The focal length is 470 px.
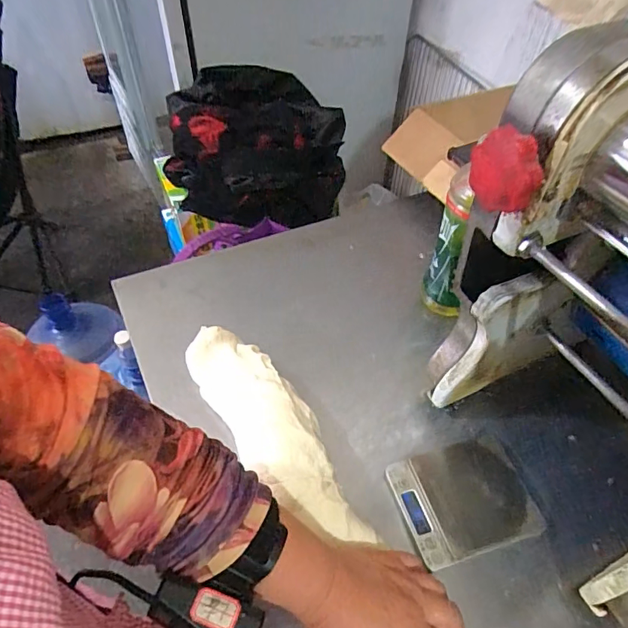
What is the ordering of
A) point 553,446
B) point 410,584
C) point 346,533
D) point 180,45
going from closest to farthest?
point 410,584 → point 346,533 → point 553,446 → point 180,45

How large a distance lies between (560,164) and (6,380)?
32.1cm

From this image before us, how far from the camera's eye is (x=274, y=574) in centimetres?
31.2

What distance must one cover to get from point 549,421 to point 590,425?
0.04 m

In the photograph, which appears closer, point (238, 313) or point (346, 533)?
point (346, 533)

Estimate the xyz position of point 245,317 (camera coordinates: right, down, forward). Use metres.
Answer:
(-0.088, 0.007, 0.613)

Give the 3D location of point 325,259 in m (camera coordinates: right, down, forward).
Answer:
(0.017, -0.075, 0.680)

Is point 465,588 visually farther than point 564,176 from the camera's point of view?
Yes

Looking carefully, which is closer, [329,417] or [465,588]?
[465,588]

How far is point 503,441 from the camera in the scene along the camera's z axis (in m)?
0.50

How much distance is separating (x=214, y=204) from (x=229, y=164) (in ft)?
0.29

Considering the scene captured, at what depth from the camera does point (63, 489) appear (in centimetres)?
26.8

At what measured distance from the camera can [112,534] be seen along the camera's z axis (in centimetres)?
27.8

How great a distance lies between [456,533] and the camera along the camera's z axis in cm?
41.9

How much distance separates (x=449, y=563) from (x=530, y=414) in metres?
0.20

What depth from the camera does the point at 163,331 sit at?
60.5 cm

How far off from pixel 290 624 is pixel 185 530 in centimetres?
17.6

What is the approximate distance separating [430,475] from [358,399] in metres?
0.12

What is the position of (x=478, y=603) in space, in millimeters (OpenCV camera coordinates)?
(145, 255, 394)

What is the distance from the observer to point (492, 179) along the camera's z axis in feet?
0.91

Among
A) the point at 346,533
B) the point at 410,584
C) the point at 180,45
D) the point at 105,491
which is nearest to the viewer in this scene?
the point at 105,491

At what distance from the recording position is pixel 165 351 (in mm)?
592

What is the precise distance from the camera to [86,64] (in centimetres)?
191.4
